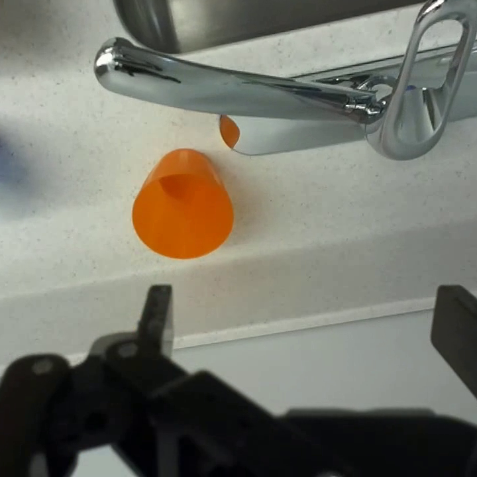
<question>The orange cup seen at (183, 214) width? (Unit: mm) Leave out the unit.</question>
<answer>79</answer>
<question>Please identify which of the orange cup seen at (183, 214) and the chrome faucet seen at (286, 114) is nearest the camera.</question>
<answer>chrome faucet</answer>
